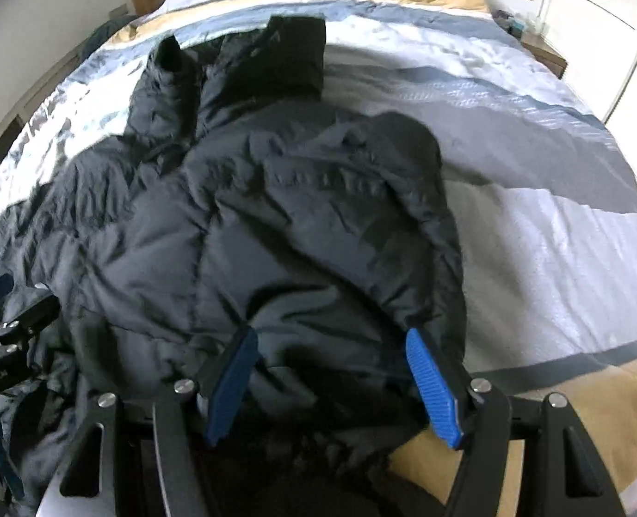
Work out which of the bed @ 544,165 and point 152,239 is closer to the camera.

point 152,239

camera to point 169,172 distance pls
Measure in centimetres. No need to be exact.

24 cm

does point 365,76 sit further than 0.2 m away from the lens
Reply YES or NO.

YES

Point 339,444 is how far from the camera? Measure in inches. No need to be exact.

5 in

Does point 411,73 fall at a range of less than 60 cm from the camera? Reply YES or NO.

YES

